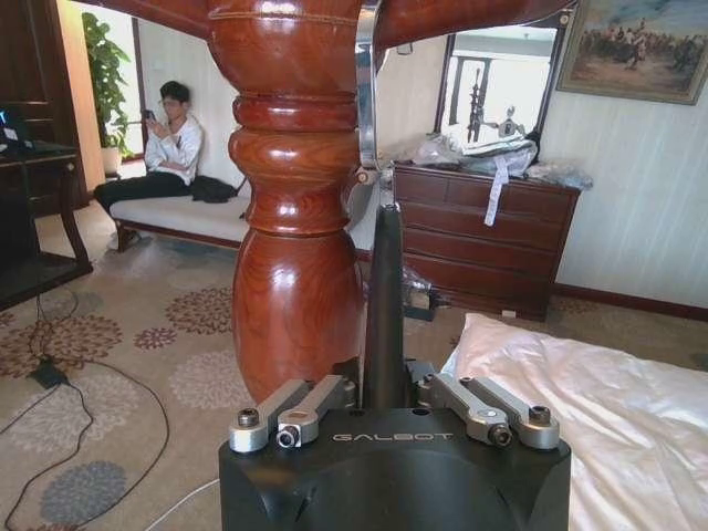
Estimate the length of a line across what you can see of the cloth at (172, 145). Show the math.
True size ~ 40.8 cm
Endpoints: (148, 141), (198, 151)
Apparent size = sqrt((198 - 148)**2 + (151 - 141)**2) = 51 px
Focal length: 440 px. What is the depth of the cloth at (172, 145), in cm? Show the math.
Depth = focal length * true size / apparent size = 440 * 40.8 / 51 = 352.0 cm
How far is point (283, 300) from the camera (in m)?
0.248
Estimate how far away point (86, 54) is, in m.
3.986
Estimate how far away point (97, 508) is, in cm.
140.5
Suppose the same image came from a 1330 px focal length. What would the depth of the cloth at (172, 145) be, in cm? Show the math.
Depth = focal length * true size / apparent size = 1330 * 40.8 / 51 = 1064.0 cm
